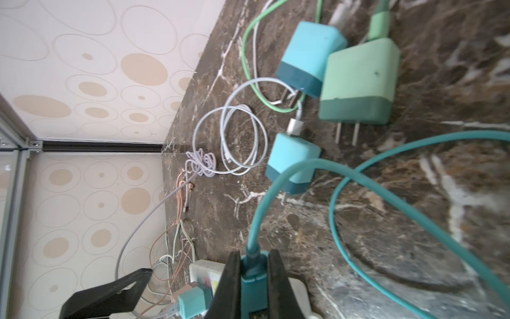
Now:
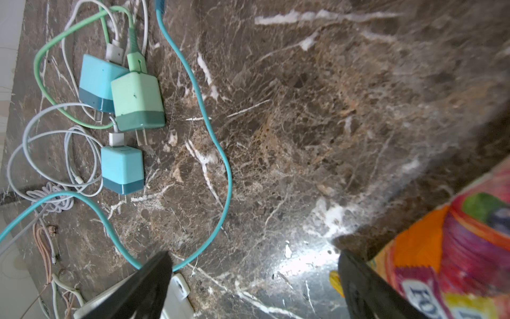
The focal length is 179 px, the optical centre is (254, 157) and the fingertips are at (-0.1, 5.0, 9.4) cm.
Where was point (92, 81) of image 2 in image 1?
[302, 53]
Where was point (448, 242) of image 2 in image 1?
out of view
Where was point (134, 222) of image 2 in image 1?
[273, 220]
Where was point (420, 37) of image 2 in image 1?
out of view
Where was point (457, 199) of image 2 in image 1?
out of view
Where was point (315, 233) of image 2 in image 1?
out of view
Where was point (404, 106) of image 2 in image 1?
out of view
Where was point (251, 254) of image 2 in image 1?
out of view
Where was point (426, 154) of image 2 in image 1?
out of view
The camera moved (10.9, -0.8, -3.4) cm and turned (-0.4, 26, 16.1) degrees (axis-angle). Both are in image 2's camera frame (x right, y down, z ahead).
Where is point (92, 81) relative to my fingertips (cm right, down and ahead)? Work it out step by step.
Match in image 1: (302, 53)
Lens distortion: small
Corrected for the turn = (302, 53) rotated by (0.4, -26, -16.1) degrees = (188, 51)
Shift in x = 188 - 92 = 96 px
Pixels from centre = 188 - 254 = -66 px
Depth = (focal length × move right - pixels from centre × move ahead) / shift = (179 × 10.9 - (-66) × (-3.4)) / 96 = (1951.1 - 224.4) / 96 = 1726.7 / 96 = 18.0 cm
Right of the camera ≈ -16.4 cm
Down from the camera ≈ -7.2 cm
From the fingertips = (right, down, depth) - fingertips = (-16.4, -7.2, 18.0) - (-0.1, 5.0, 9.4) = (-16.3, -12.2, 8.6) cm
If I closed now, would that point be between the fingertips? no
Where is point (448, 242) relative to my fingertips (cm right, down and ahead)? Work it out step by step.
Match in image 1: out of view, so can't triangulate
Estimated depth ≈ 8.1 cm
Right of the camera ≈ 8.8 cm
Down from the camera ≈ 3.6 cm
From the fingertips = (right, down, depth) - fingertips = (8.8, 3.6, 8.1) - (-0.1, 5.0, 9.4) = (8.9, -1.4, -1.3) cm
If I closed now, would that point be between the fingertips? no
